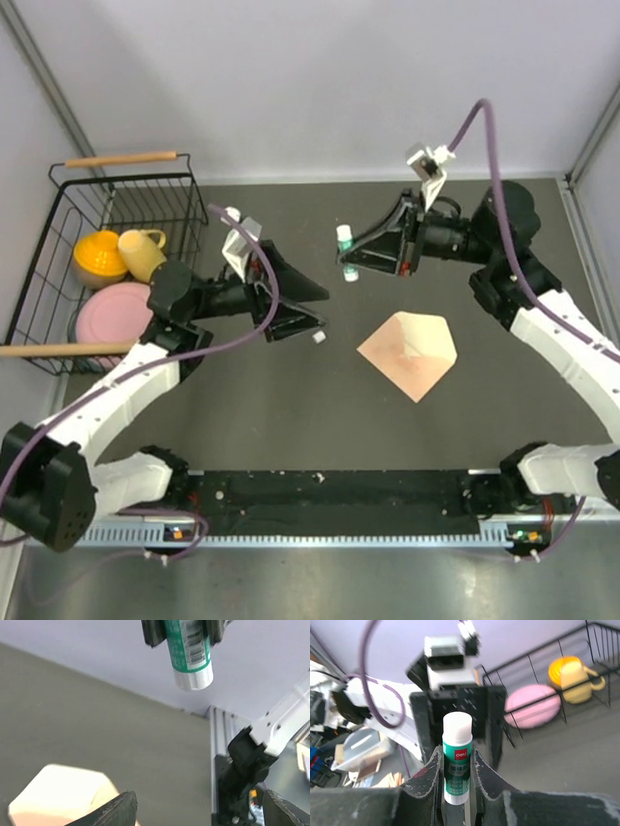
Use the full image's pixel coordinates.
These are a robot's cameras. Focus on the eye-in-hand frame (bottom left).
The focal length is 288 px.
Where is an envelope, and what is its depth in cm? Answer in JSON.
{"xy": [61, 800], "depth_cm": 45.0}
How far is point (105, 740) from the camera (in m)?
0.59
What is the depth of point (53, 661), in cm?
69.7
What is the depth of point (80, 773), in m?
0.50
